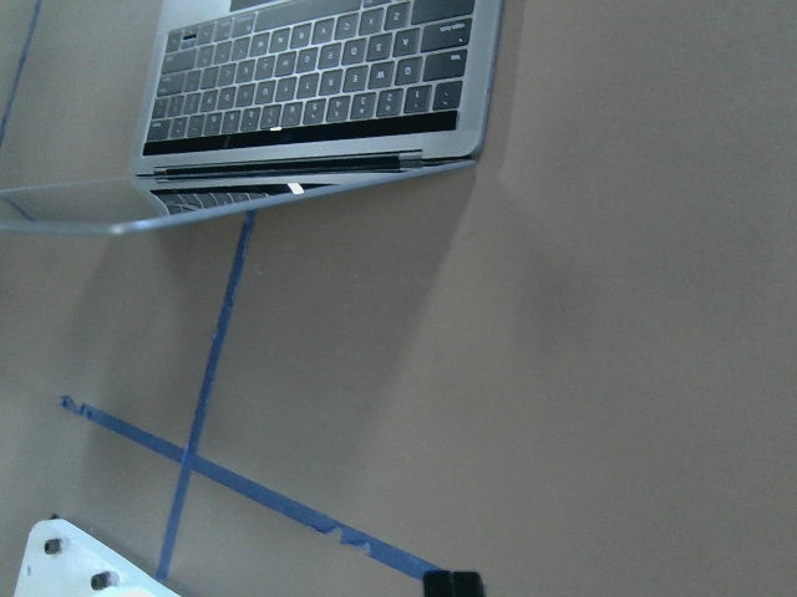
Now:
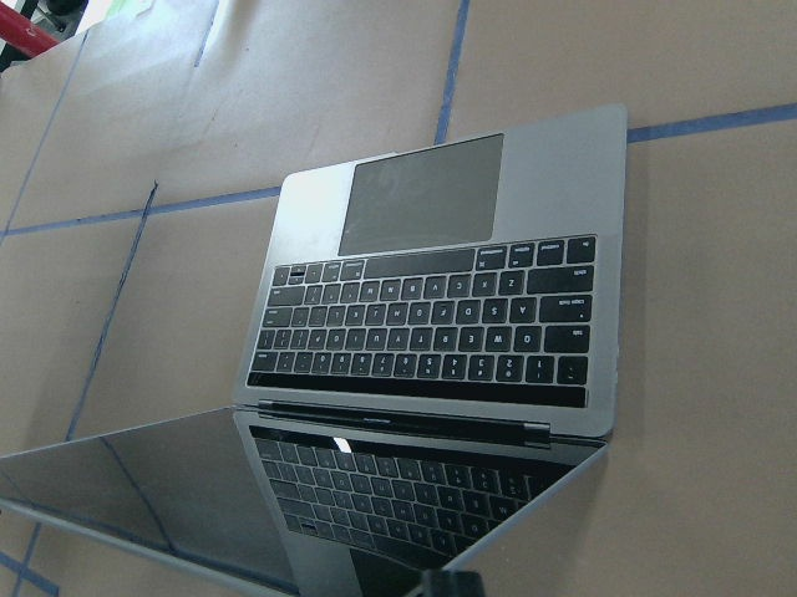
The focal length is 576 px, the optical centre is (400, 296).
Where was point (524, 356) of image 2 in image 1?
[404, 88]
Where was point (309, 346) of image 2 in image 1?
[201, 109]
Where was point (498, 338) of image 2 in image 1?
[381, 74]
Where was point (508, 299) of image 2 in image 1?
[393, 33]
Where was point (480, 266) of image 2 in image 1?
[367, 3]
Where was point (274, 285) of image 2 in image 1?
[167, 51]
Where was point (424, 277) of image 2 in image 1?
[312, 23]
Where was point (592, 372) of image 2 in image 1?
[465, 94]
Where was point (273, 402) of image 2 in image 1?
[167, 168]
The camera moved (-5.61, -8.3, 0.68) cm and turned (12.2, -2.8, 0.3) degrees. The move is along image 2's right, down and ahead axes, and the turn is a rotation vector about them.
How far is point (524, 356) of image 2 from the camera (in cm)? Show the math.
In image 1: (404, 88)
Lens distortion: small
Corrected for the turn = (404, 88) rotated by (-12.2, 2.8, -0.3) degrees = (431, 218)
Shift in y = 218 - 356 = -138 px
Pixels from centre = 218 - 296 = -78 px
Depth = (focal length * move down - pixels from centre * move ahead) / shift = (576 * (-8.3) - (-78) * 0.68) / (-138) = (-4780.8 - (-53.04)) / (-138) = -4727.76 / (-138) = 34.3 cm
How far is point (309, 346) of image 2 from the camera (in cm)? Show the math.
In image 1: (201, 109)
Lens distortion: small
Corrected for the turn = (201, 109) rotated by (-12.2, 2.8, -0.3) degrees = (239, 240)
Shift in y = 240 - 346 = -106 px
Pixels from centre = 240 - 296 = -56 px
Depth = (focal length * move down - pixels from centre * move ahead) / shift = (576 * (-8.3) - (-56) * 0.68) / (-106) = (-4780.8 - (-38.08)) / (-106) = -4742.72 / (-106) = 44.7 cm
